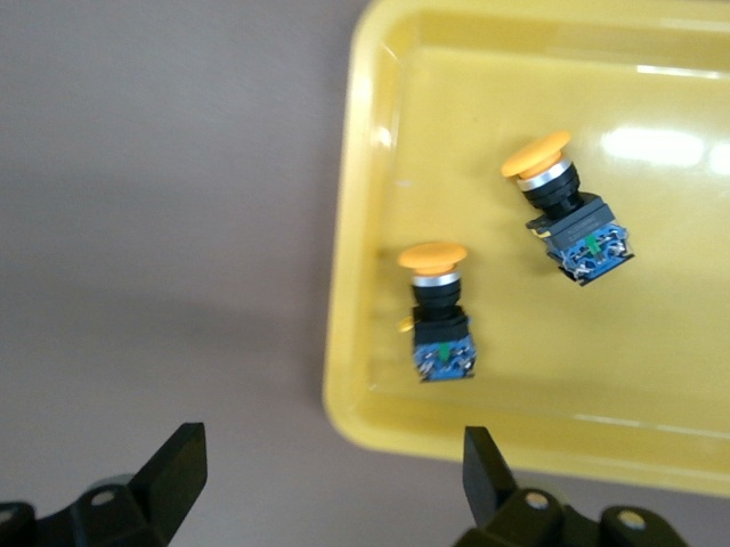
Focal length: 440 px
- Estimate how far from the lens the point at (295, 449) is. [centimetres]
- 31.8 centimetres
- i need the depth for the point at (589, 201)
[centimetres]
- 23.6 centimetres
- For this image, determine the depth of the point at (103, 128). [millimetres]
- 277 millimetres
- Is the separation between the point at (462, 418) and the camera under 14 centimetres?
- no
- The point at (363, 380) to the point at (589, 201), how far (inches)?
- 6.9 inches
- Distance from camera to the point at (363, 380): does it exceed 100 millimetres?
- yes
